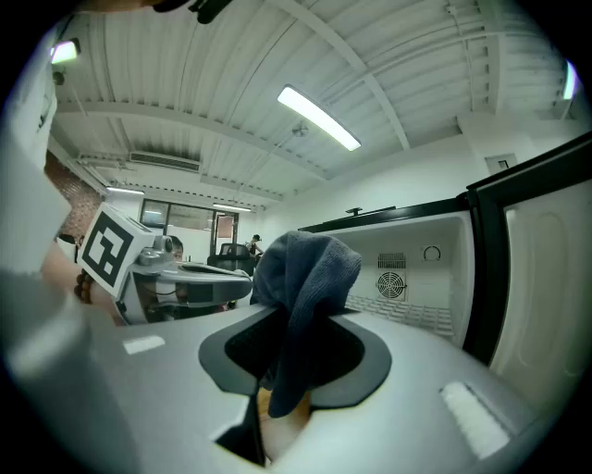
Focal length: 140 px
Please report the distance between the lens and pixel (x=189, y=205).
I'd estimate 3779 mm.

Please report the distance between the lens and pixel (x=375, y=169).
I'd estimate 2172 mm.

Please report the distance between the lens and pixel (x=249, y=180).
I'd estimate 3325 mm.

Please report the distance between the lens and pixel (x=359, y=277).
I'd estimate 468 mm.

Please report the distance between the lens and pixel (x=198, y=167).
I'd estimate 2266 mm.

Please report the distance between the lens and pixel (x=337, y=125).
I'd estimate 1293 mm.

